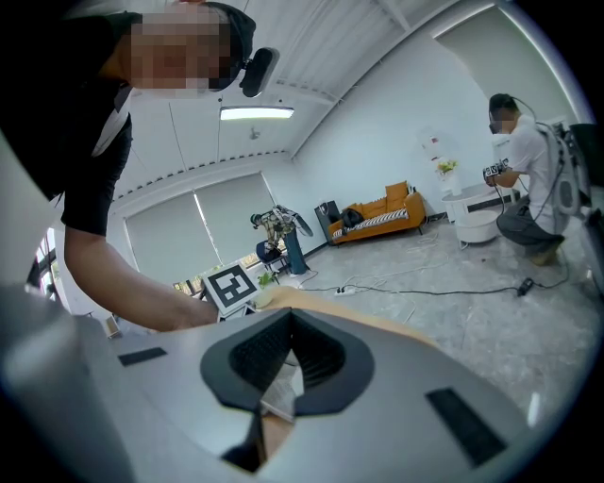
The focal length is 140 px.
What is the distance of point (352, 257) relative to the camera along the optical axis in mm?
2140

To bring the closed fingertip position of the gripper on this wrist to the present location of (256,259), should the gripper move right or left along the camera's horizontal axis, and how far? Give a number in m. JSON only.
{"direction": "left", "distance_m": 0.893}

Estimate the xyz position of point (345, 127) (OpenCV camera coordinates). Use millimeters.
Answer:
(971, -2189, 2233)

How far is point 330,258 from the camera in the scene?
101.45 inches

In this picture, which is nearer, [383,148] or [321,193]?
[383,148]

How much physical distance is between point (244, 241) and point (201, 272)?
112.6 centimetres

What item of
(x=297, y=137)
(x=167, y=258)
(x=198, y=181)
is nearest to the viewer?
(x=167, y=258)

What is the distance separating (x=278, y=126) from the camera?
247.4cm

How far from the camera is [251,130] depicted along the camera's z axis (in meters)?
2.059

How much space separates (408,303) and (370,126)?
2.690 metres

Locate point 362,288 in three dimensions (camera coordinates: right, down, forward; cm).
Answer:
(63.5, 44.4, 123.3)

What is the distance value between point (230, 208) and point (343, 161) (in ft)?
8.667

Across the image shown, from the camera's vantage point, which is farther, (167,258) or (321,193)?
(321,193)

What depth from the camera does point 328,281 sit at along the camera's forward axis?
172.2 centimetres

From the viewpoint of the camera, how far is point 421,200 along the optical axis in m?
1.727

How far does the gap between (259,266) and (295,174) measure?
2.634m

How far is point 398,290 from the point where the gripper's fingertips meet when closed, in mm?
1212

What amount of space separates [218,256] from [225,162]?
2.116 metres

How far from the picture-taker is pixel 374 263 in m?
1.569

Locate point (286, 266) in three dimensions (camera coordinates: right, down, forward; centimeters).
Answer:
(-20.9, 58.1, 322.7)

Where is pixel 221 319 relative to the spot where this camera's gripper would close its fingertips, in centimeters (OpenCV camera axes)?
(-10.1, 6.1, 7.3)

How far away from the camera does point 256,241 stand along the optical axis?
3.192 metres

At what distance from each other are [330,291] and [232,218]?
2.594 meters

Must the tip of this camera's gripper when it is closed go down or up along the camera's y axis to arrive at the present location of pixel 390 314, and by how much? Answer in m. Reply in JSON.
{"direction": "down", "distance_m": 0.428}

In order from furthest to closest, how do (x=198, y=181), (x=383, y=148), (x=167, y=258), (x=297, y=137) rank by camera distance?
(x=297, y=137)
(x=198, y=181)
(x=167, y=258)
(x=383, y=148)

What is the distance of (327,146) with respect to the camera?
2752 millimetres

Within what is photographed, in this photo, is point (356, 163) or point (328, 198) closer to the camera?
point (356, 163)
